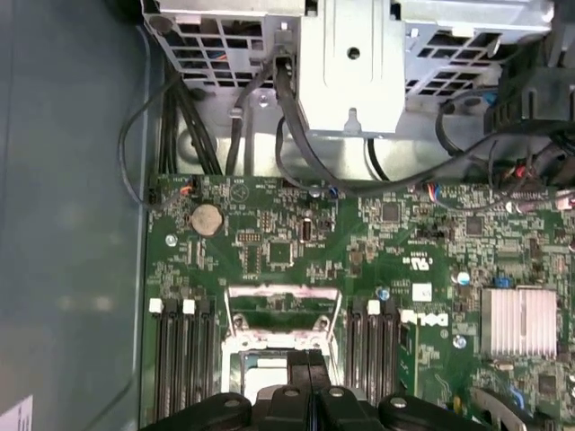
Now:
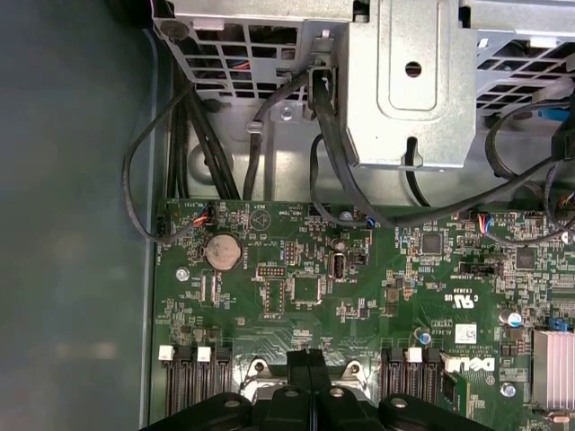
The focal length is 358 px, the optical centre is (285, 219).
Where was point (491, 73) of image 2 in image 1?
[431, 60]
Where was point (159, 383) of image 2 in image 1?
[150, 332]
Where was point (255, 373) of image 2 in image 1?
[235, 327]
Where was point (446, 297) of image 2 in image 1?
[404, 260]
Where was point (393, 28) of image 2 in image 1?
[336, 20]
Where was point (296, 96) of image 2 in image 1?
[271, 85]
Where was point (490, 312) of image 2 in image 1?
[444, 274]
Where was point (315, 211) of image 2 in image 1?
[287, 183]
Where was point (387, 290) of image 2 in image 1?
[352, 254]
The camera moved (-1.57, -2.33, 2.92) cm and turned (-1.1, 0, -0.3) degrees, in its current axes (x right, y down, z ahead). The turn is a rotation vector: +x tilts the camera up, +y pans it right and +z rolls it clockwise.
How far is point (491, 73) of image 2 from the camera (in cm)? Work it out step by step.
Match in image 1: (431, 60)
Lens distortion: small
Without the rotation = (431, 60) rotated by (1.1, 0, 0.3) degrees = (433, 52)
Shift in x = 433 - 491 = -58 px
Pixels from centre = 433 - 285 = 148 px
Depth = (focal length · move right - pixels from centre · move ahead) / shift = (358 · (-1.57) - 148 · 2.92) / (-58) = (-562.06 - 432.16) / (-58) = -994.22 / (-58) = 17.1 cm
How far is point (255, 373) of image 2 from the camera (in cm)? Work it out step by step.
Match in image 1: (235, 327)
Lens distortion: small
Without the rotation = (235, 327) rotated by (1.1, 0, 0.3) degrees = (235, 319)
Shift in y = 319 - 373 = -54 px
Pixels from centre = 319 - 219 = 100 px
Depth = (focal length · move down - pixels from centre · move ahead) / shift = (358 · (-2.33) - 100 · 2.92) / (-54) = (-834.14 - 292) / (-54) = -1126.14 / (-54) = 20.9 cm
